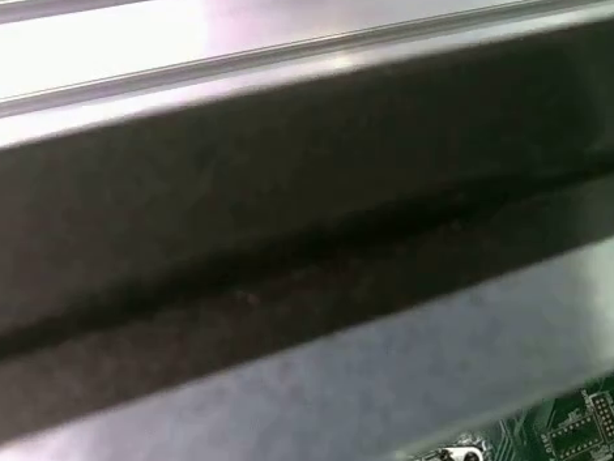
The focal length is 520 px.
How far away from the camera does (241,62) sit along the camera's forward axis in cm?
20.7

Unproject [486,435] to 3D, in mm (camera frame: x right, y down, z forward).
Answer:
(62, 71, 174)

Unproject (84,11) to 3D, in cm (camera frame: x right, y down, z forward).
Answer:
(-8.5, -8.4, 20.2)

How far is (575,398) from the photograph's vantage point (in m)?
0.181

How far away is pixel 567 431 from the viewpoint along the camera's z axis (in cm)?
17.8

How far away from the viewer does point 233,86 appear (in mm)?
205

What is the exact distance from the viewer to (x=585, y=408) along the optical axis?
7.14 inches

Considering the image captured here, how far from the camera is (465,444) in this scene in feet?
0.564

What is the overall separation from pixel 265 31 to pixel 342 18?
3.4 centimetres

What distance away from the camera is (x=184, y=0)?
0.209 metres

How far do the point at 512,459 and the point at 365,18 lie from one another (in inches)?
7.14

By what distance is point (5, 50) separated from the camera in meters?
0.193

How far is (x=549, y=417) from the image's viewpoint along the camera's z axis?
0.178 meters

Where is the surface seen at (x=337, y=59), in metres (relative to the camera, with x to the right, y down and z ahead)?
(0.013, -0.071, 0.215)

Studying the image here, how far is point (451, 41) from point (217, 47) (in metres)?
0.100

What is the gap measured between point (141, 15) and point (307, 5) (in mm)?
67
